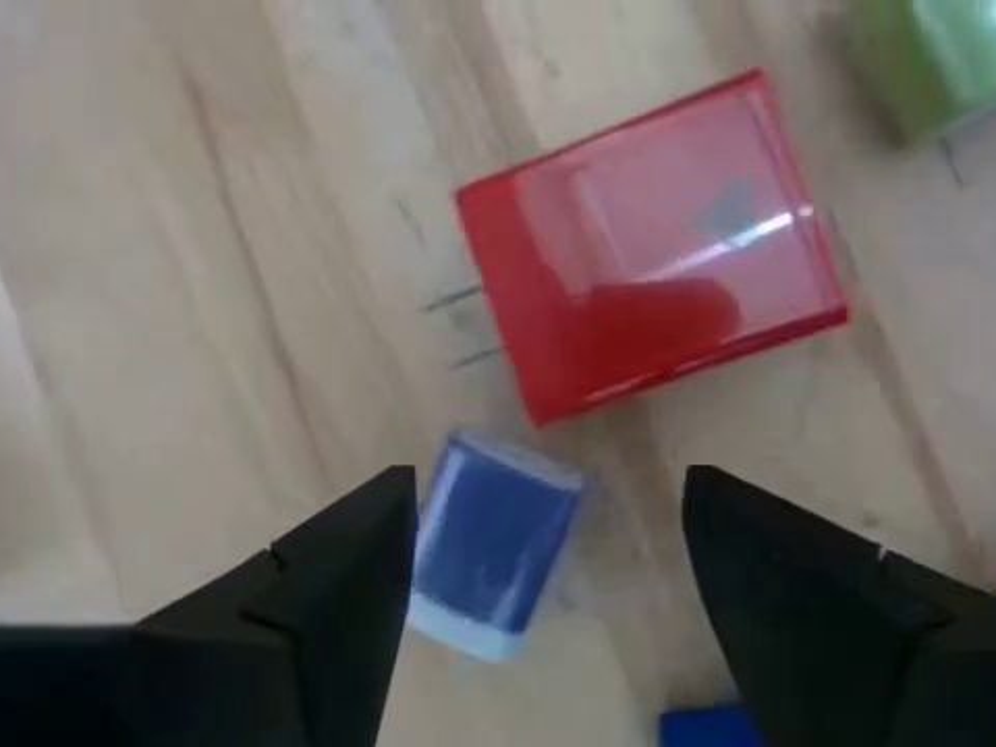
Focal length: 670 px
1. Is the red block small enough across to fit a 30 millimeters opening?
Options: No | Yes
No
